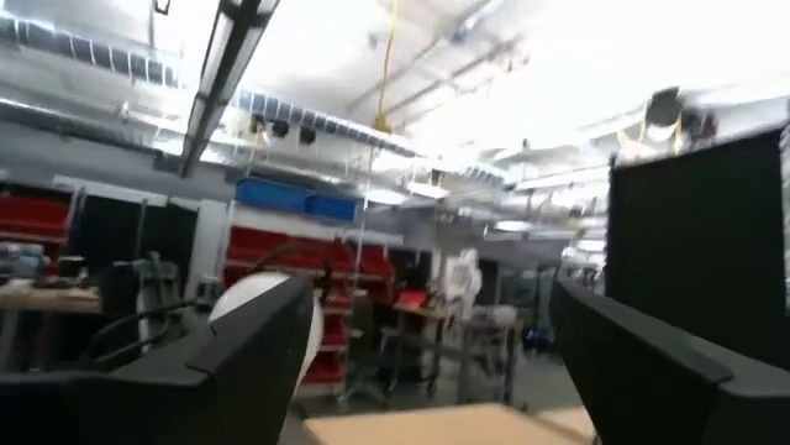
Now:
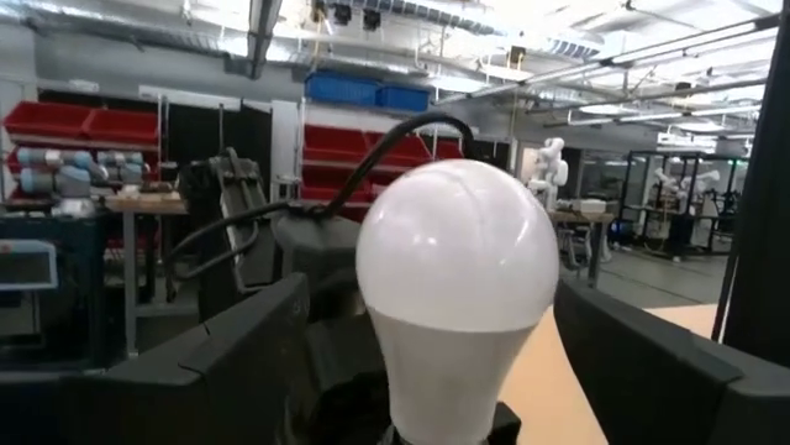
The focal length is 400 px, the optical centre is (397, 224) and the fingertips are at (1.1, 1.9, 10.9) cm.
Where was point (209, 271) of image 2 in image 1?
[121, 359]
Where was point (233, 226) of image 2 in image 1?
[146, 319]
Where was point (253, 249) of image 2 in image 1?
[162, 340]
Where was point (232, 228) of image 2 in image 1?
[145, 320]
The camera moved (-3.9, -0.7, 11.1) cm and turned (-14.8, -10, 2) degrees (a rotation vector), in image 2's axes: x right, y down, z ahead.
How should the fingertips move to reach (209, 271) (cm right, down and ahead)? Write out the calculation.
In image 1: (121, 359)
Lens distortion: small, but the parallax is too slight for a reliable depth
Estimated depth ≈ 31.7 cm
Right of the camera = (x - centre x) × depth / focal length = (209 - 397) × 31.7 / 400 = -14.9 cm
Down from the camera = (y - centre y) × depth / focal length = (271 - 224) × 31.7 / 400 = 3.7 cm
From the fingertips = (right, down, depth) - fingertips = (-14.9, 3.7, 31.7) - (1.1, 1.9, 10.9) = (-16.0, 1.8, 20.8) cm
Between the fingers? no
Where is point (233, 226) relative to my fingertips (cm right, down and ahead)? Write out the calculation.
In image 1: (146, 319)
Lens distortion: small
Without the rotation = (146, 319) rotated by (14.8, 10, -2) degrees = (241, 217)
Parallax in y = 217 - 226 = -9 px, too small to triangulate
Estimated depth ≈ 30.5 cm
Right of the camera = (x - centre x) × depth / focal length = (233 - 397) × 30.5 / 400 = -12.5 cm
Down from the camera = (y - centre y) × depth / focal length = (226 - 224) × 30.5 / 400 = 0.2 cm
From the fingertips = (right, down, depth) - fingertips = (-12.5, 0.2, 30.5) - (1.1, 1.9, 10.9) = (-13.6, -1.7, 19.6) cm
Between the fingers? no
